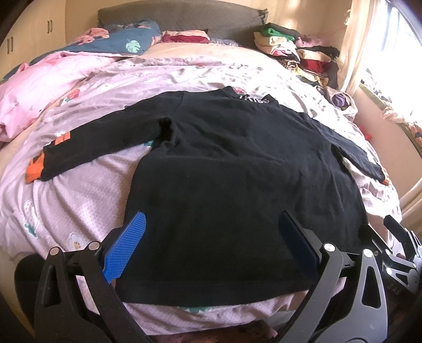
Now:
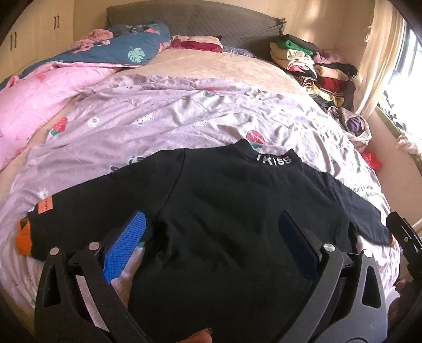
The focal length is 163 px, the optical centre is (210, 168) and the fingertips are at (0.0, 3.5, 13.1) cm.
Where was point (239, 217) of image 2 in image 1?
[228, 127]
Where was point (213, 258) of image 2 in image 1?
[210, 149]
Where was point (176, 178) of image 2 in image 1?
[177, 104]
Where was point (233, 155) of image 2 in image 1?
[220, 95]
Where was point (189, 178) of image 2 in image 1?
[187, 105]
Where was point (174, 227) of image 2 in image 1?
[177, 126]
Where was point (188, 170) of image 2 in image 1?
[187, 100]
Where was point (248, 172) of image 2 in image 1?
[233, 103]
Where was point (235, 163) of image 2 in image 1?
[222, 98]
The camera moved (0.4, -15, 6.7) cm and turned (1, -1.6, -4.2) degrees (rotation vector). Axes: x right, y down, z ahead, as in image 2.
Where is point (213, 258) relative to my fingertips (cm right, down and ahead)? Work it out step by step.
In image 1: (210, 149)
Lens distortion: too large to triangulate
Depth by eye ≈ 19.7 cm
Right of the camera ≈ 0.4 cm
Down from the camera ≈ 12.4 cm
From the fingertips = (right, down, depth) - fingertips = (0.4, 12.4, 19.7) - (0.0, 3.5, 13.1) = (0.4, 8.9, 6.6) cm
Between the fingers? no
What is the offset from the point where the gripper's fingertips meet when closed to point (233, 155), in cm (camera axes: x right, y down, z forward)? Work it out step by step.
In image 1: (220, 95)
Lens distortion: too large to triangulate
Depth by eye ≈ 31.7 cm
Right of the camera = (x - centre x) · depth / focal length = (233 - 210) · 31.7 / 163 = 4.5 cm
Down from the camera = (y - centre y) · depth / focal length = (155 - 168) · 31.7 / 163 = -2.5 cm
From the fingertips = (right, down, depth) - fingertips = (4.5, -2.5, 31.7) - (0.0, 3.5, 13.1) = (4.5, -6.0, 18.6) cm
Between the fingers? no
